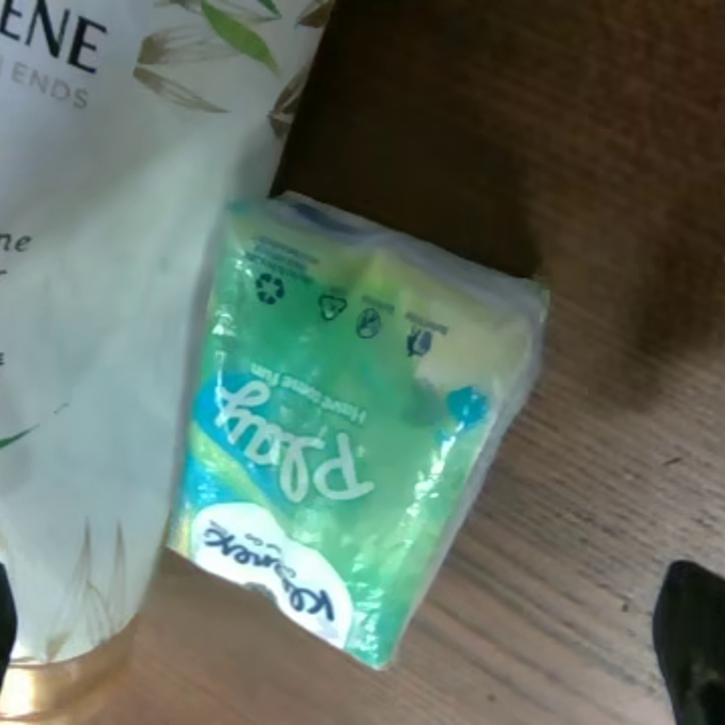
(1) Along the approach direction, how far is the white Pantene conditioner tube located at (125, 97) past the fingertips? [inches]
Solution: Approximately 0.7in.
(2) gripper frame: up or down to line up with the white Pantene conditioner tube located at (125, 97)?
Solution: Up.
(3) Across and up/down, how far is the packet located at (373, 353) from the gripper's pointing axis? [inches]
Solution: 0.3in to the right, 1.3in up.
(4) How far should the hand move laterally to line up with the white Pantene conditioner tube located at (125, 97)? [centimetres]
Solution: 2.5cm to the left.
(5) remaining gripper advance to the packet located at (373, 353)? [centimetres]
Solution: Approximately 1.5cm.
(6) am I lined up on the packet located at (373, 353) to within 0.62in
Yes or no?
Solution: No.
